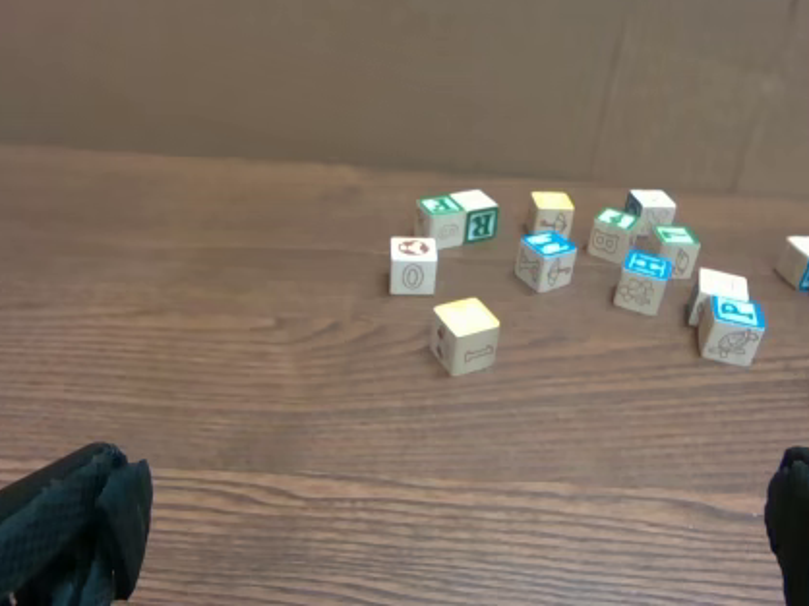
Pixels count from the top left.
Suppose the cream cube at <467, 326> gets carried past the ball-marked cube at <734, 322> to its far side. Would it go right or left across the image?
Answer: Right.
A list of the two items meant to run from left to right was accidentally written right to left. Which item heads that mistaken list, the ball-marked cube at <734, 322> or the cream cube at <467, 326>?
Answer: The ball-marked cube.
